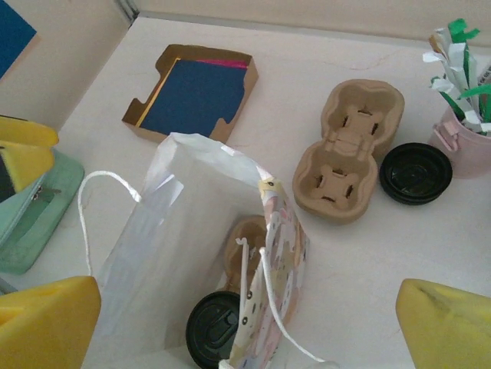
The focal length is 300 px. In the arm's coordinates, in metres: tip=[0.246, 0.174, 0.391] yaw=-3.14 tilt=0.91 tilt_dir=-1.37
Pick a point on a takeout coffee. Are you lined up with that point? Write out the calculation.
Takeout coffee: pixel (215, 338)
Spot straight below the gripper: (310, 313)
Gap right in the image ≈ -0.103 m
Gap up in the image ≈ -0.028 m
Image right, in the arm's axes = (cos(yaw), sin(yaw)) = (cos(-3.14), sin(-3.14)) = (-1.000, -0.002)
Image up, in the arm's axes = (-sin(yaw), cos(yaw)) = (0.002, -1.000)
Move = gap right · image right + gap up · image up = -0.103 · (-1.000, -0.002) + (-0.028) · (0.002, -1.000) = (0.103, 0.028) m
New position = tip + move = (0.246, 0.174) + (0.103, 0.028) = (0.349, 0.202) m
Length of the move = √(0.103² + 0.028²) = 0.107 m
Lined up (within 0.02 m)? 0.107 ≥ 0.02, so no
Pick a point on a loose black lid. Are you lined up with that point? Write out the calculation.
Loose black lid: pixel (414, 173)
Spot straight below the gripper: (310, 313)
Gap right in the image ≈ 0.168 m
Gap up in the image ≈ 0.191 m
Image right, in the arm's axes = (cos(yaw), sin(yaw)) = (cos(-3.14), sin(-3.14)) = (-1.000, -0.002)
Image up, in the arm's axes = (-sin(yaw), cos(yaw)) = (0.002, -1.000)
Move = gap right · image right + gap up · image up = 0.168 · (-1.000, -0.002) + 0.191 · (0.002, -1.000) = (-0.168, -0.191) m
New position = tip + move = (0.246, 0.174) + (-0.168, -0.191) = (0.078, -0.017) m
Length of the move = √((-0.168)² + (-0.191)²) = 0.254 m
Lined up (within 0.02 m)? 0.254 ≥ 0.02, so no
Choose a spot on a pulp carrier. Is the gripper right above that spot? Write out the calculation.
Pulp carrier: pixel (257, 234)
Spot straight below the gripper: (310, 313)
Gap right in the image ≈ -0.070 m
Gap up in the image ≈ 0.112 m
Image right, in the arm's axes = (cos(yaw), sin(yaw)) = (cos(-3.14), sin(-3.14)) = (-1.000, -0.002)
Image up, in the arm's axes = (-sin(yaw), cos(yaw)) = (0.002, -1.000)
Move = gap right · image right + gap up · image up = -0.070 · (-1.000, -0.002) + 0.112 · (0.002, -1.000) = (0.070, -0.112) m
New position = tip + move = (0.246, 0.174) + (0.070, -0.112) = (0.316, 0.062) m
Length of the move = √(0.070² + (-0.112)²) = 0.132 m
Lined up (within 0.02 m)? 0.132 ≥ 0.02, so no
